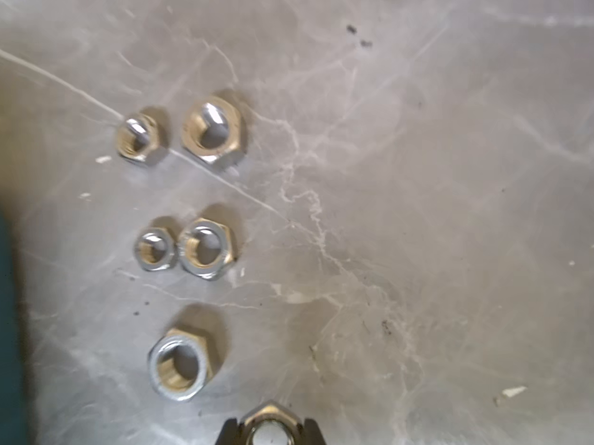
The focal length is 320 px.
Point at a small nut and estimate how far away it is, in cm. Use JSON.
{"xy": [180, 367], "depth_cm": 12.9}
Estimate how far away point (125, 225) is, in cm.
14.2
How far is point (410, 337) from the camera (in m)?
0.12
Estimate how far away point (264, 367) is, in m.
0.13
